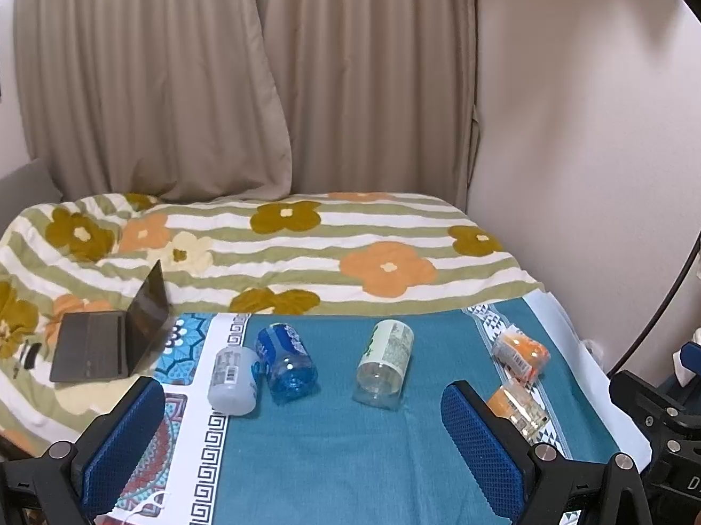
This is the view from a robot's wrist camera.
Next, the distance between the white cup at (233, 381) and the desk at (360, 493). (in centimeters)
Roughly 20 centimeters
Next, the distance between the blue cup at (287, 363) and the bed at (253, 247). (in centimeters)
Roughly 74 centimeters
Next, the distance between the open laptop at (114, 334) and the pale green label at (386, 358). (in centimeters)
Roughly 74 centimeters
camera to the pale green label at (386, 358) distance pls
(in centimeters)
Roughly 39 centimeters
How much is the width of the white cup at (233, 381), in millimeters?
Roughly 56 millimeters
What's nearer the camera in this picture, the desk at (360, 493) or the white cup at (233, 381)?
The desk
